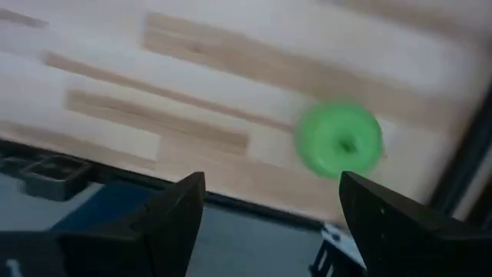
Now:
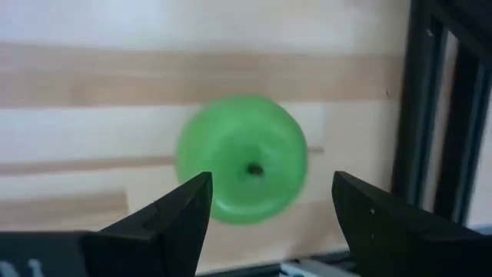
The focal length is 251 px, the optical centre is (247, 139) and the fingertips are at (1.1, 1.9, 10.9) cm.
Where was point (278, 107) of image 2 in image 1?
[371, 115]
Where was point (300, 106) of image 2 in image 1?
[383, 119]
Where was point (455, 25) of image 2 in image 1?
out of view
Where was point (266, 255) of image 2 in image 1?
[319, 212]
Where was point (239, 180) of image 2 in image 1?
[334, 151]
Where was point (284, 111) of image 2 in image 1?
[374, 118]
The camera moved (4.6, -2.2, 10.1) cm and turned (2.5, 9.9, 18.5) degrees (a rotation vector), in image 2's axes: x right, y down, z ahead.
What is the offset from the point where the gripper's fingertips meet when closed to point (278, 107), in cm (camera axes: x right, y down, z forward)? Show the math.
In image 1: (371, 115)
Lens distortion: small
Without the rotation = (371, 115) rotated by (-2.5, -9.9, -18.5) degrees = (310, 98)
Shift in x = 310 - 278 = 32 px
Pixels from centre = 310 - 247 = 63 px
Depth = (focal length · move right - pixels from centre · move ahead) / shift = (251 · 4.6 - 63 · 10.1) / 32 = (1154.6 - 636.3) / 32 = 518.3 / 32 = 16.2 cm
Right of the camera = (x - centre x) · depth / focal length = (278 - 247) · 16.2 / 251 = 2.0 cm
Down from the camera = (y - centre y) · depth / focal length = (107 - 139) · 16.2 / 251 = -2.1 cm
From the fingertips = (right, down, depth) - fingertips = (2.0, -2.1, 16.2) - (1.1, 1.9, 10.9) = (0.9, -4.0, 5.3) cm
Between the fingers? no
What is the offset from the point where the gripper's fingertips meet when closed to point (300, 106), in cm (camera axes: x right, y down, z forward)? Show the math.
In image 1: (383, 119)
Lens distortion: small, but there's too little parallax to triangulate reliably
Depth ≈ 20.0 cm
Right of the camera = (x - centre x) · depth / focal length = (300 - 247) · 20.0 / 251 = 4.2 cm
Down from the camera = (y - centre y) · depth / focal length = (106 - 139) · 20.0 / 251 = -2.6 cm
From the fingertips = (right, down, depth) - fingertips = (4.2, -2.6, 20.0) - (1.1, 1.9, 10.9) = (3.1, -4.5, 9.1) cm
Between the fingers? no
